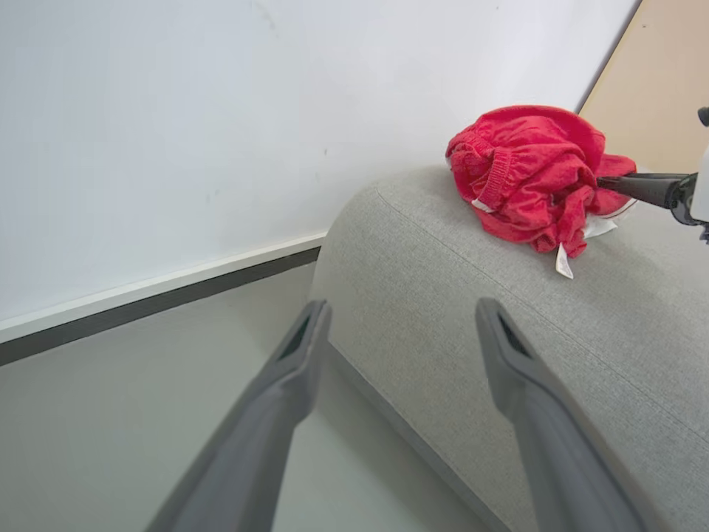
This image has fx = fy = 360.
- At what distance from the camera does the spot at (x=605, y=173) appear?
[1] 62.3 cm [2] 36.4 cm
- 2
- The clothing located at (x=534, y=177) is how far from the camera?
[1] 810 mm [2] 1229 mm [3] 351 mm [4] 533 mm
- 3
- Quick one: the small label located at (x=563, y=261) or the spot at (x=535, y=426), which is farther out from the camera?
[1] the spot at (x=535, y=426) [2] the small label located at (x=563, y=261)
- 2
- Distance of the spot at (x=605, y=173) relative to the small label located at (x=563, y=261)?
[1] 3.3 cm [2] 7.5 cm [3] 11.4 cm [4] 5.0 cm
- 3
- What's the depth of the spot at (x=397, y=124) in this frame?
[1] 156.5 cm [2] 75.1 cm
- 2
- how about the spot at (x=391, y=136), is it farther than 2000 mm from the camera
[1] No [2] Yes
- 1
